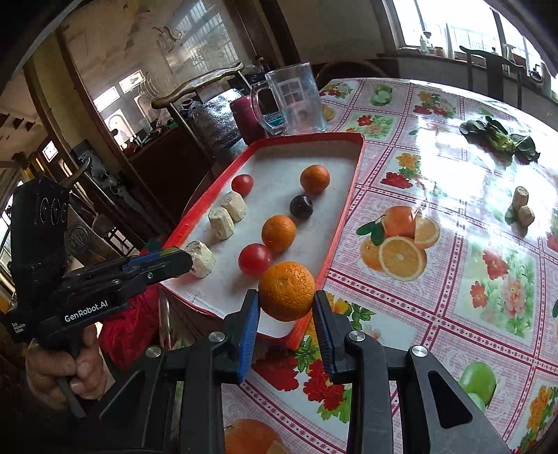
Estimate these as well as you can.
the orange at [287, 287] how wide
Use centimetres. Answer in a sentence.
Width-wise, the orange at [287, 287] comes in at 3.1 cm.

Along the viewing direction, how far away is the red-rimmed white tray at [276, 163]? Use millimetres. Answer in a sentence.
The red-rimmed white tray at [276, 163] is at a depth of 344 mm.

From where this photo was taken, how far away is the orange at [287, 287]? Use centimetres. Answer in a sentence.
Relative to the camera, the orange at [287, 287] sits at a depth of 11.0 cm.

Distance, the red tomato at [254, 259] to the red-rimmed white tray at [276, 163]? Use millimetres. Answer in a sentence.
The real-world distance between the red tomato at [254, 259] and the red-rimmed white tray at [276, 163] is approximately 211 mm.

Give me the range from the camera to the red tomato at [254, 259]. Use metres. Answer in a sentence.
The distance from the camera to the red tomato at [254, 259] is 0.192 m.

